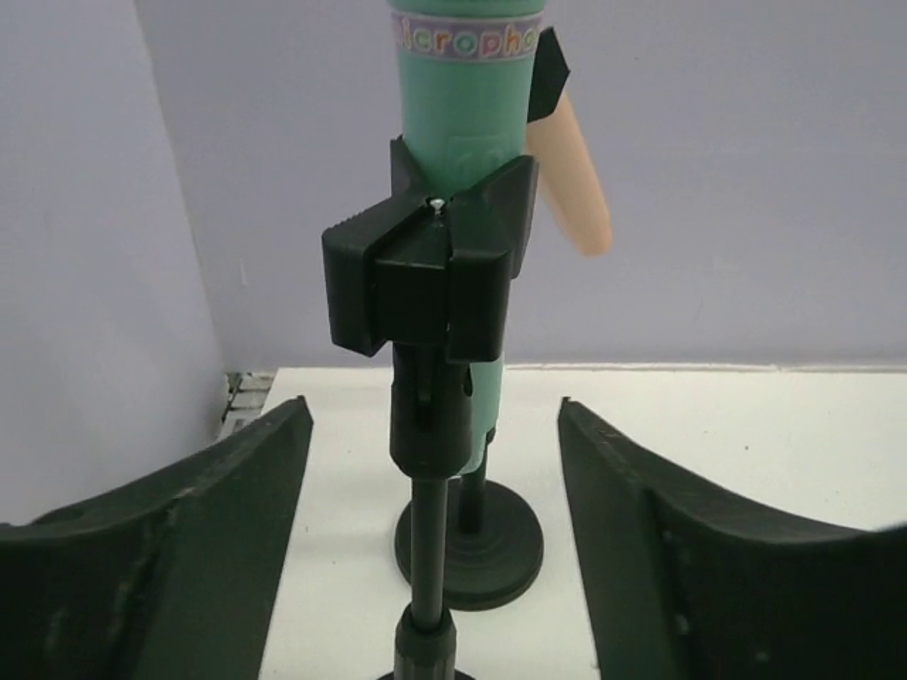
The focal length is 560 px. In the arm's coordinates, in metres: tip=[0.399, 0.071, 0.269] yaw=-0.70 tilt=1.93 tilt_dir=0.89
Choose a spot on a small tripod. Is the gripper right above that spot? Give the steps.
Small tripod: at (420, 268)
Going straight down, the gripper lands at: (432, 494)
Offset right in the picture ≈ -0.003 m
Offset up in the picture ≈ -0.018 m (measured in the arm's xy plane; from this camera angle, the point appears above the landing spot)
Picture right, in the arm's axes = (cos(yaw), sin(yaw)) = (cos(-0.70), sin(-0.70)) = (0.765, -0.644)
Picture up, in the arm's axes = (-sin(yaw), cos(yaw)) = (0.644, 0.765)
Move = offset right × picture right + offset up × picture up = -0.003 × (0.765, -0.644) + (-0.018) × (0.644, 0.765) = (-0.014, -0.012) m
New position = tip + move = (0.399, 0.071) + (-0.014, -0.012) = (0.385, 0.059) m
Distance to move = √((-0.014)² + (-0.012)²) = 0.018 m
Lined up (within 0.02 m)? 0.018 < 0.02, so yes
